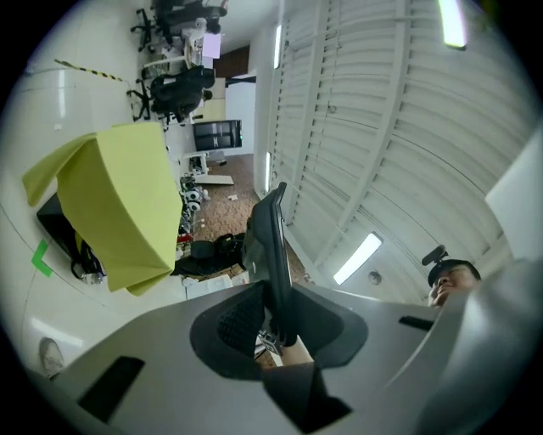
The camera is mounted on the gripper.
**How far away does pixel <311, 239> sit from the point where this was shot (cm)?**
312.5

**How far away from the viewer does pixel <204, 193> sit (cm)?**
425.1

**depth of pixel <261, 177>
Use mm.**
4767

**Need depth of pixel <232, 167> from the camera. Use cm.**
670.2

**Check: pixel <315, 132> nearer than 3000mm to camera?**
Yes.

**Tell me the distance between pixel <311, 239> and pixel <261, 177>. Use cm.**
301.6

